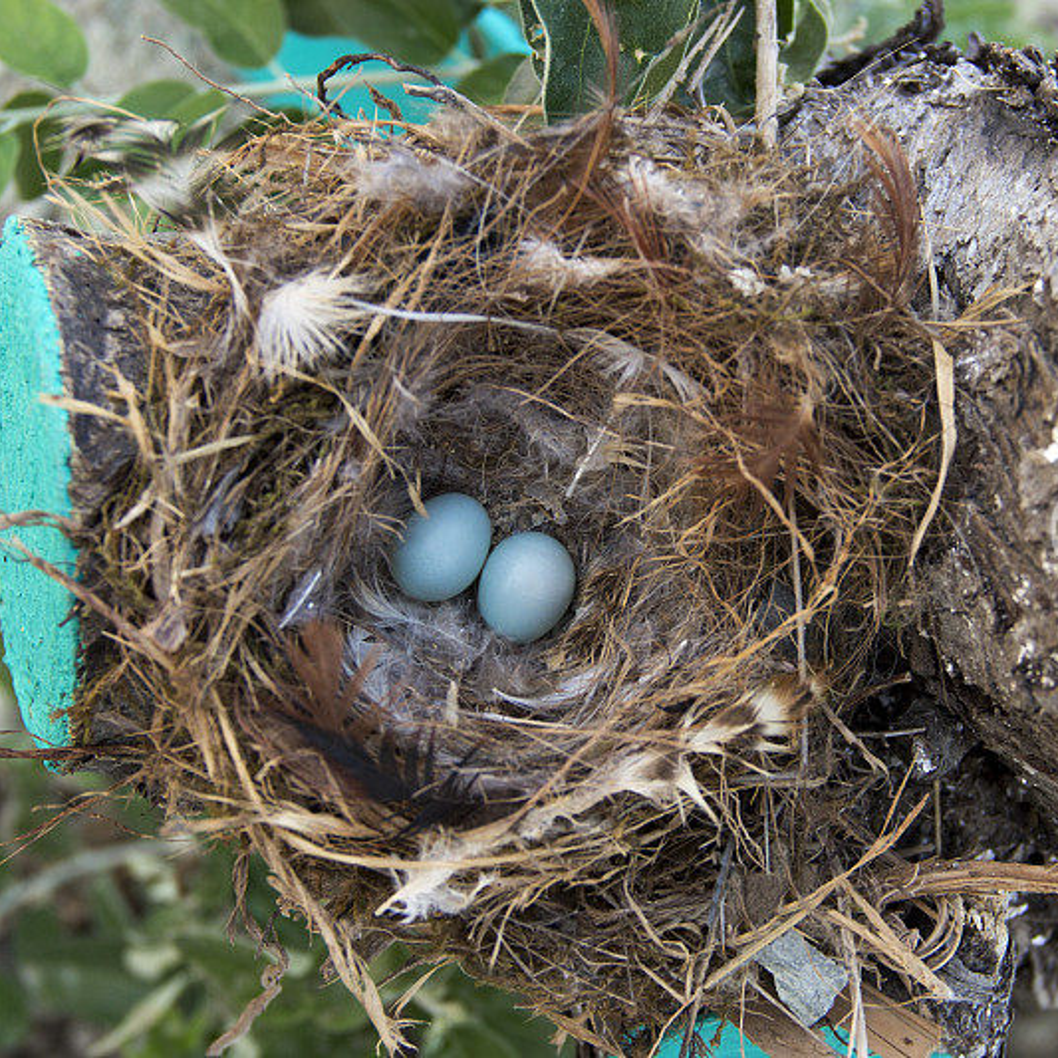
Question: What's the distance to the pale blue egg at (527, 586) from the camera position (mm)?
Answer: 222mm.

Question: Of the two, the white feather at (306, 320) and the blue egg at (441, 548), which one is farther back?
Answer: The blue egg.

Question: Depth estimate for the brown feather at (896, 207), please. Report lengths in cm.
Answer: 17.6cm.

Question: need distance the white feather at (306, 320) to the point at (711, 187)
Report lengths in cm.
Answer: 5.7cm.

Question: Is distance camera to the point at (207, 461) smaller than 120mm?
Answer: Nope.

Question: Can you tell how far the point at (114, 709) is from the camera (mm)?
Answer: 179mm.

